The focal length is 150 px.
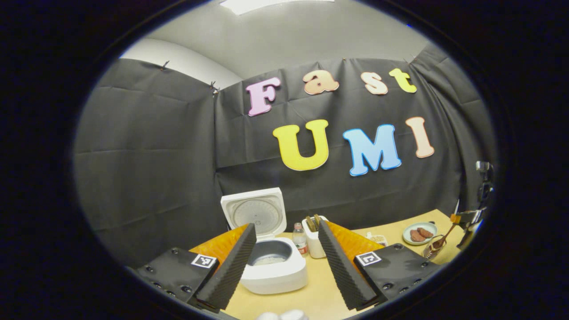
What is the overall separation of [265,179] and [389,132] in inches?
37.84

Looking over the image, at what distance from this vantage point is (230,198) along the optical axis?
0.56 m

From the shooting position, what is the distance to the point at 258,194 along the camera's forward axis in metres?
0.57

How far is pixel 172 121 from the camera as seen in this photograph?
77.1 cm

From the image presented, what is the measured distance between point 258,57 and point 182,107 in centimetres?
232.4

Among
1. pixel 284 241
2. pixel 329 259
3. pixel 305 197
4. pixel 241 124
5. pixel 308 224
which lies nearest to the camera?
pixel 329 259

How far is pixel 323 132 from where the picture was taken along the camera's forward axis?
2.933 feet

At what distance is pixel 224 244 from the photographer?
9.7cm

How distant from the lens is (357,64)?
0.81m

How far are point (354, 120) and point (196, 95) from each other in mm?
1369

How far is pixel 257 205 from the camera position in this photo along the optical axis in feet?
1.91

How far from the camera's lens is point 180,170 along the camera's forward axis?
31.47 inches

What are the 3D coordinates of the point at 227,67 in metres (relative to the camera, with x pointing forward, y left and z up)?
(2.413, 1.318, 2.477)

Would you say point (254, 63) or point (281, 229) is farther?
point (254, 63)

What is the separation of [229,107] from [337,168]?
110.1 cm

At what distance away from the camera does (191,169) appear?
2.932 ft

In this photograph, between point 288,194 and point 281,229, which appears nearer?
point 281,229

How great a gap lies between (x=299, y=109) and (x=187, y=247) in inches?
54.93

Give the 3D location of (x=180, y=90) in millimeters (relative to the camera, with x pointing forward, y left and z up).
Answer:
(821, 886, 687)

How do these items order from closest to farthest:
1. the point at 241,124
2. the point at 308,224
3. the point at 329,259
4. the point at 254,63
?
1. the point at 329,259
2. the point at 308,224
3. the point at 241,124
4. the point at 254,63

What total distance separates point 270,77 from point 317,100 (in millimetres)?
547

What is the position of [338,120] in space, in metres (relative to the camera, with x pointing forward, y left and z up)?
(0.873, -0.366, 0.319)

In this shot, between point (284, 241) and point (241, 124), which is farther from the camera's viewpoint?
point (241, 124)
